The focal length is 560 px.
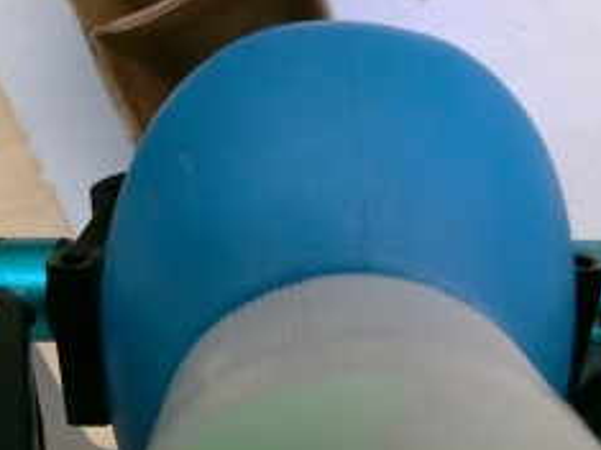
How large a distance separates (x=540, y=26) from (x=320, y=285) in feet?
1.259

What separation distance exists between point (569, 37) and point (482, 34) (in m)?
0.060

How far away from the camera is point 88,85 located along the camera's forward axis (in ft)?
1.278

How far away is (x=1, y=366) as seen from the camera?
6.7 centimetres

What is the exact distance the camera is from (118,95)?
9.05 inches

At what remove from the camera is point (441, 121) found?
0.085m

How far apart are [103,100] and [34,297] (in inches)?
13.14

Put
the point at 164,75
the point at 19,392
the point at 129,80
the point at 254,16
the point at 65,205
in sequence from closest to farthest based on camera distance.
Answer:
the point at 19,392, the point at 129,80, the point at 164,75, the point at 254,16, the point at 65,205

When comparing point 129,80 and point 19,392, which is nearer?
point 19,392

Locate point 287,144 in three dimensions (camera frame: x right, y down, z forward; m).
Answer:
(-0.002, -0.012, 0.081)

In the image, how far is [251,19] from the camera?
380mm

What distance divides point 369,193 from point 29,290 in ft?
0.194

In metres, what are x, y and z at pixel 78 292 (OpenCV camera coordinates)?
(-0.037, 0.011, 0.090)

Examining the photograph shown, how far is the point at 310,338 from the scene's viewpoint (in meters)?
0.065

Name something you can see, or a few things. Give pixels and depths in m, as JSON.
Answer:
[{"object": "bottle", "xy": [336, 226], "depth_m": 0.078}]

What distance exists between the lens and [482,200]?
8.4 cm

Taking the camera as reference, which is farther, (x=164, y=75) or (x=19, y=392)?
(x=164, y=75)

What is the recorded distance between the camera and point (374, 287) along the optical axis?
0.243 ft
